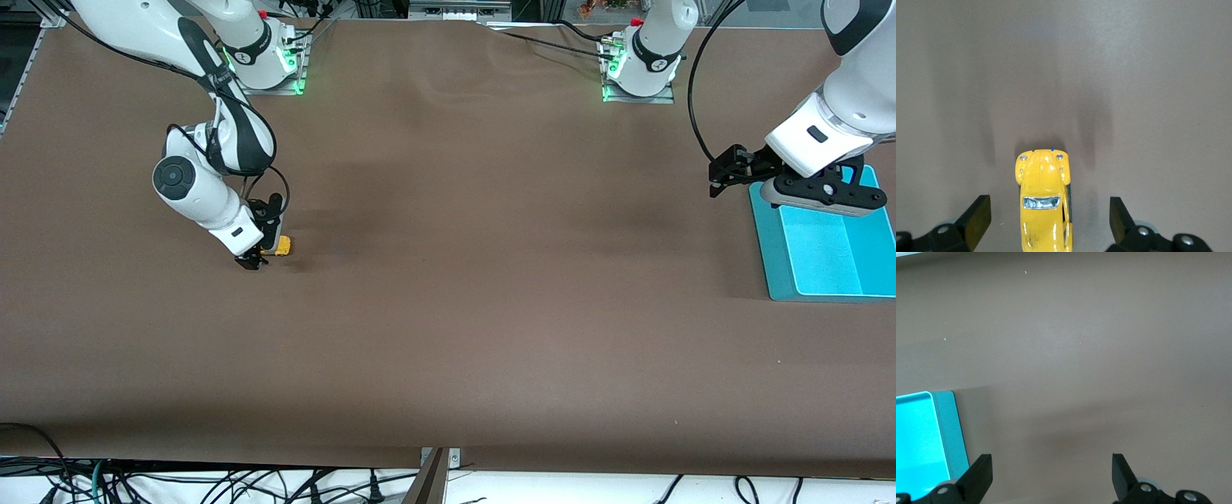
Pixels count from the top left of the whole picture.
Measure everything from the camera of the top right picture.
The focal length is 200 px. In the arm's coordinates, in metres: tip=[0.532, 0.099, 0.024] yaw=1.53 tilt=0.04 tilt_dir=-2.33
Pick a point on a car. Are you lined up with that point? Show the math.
Car: at (1044, 202)
Where the gripper would land: (1052, 200)
Error right in the picture ≈ -0.005 m
Error up in the picture ≈ -0.001 m
Picture right, in the arm's axes = (cos(yaw), sin(yaw)) = (cos(1.53), sin(1.53)) = (0.041, 0.999)
Picture up, in the arm's axes = (-sin(yaw), cos(yaw)) = (-0.999, 0.041)
Move = error right × picture right + error up × picture up = -0.005 × (0.041, 0.999) + (-0.001) × (-0.999, 0.041) = (0.001, -0.005) m
Goal = tip + move = (0.532, 0.099) + (0.001, -0.005) = (0.533, 0.094) m
Distance to move = √(0.001² + (-0.005)²) = 0.005 m
Lined up (within 0.02 m)? 0.005 < 0.02, so yes
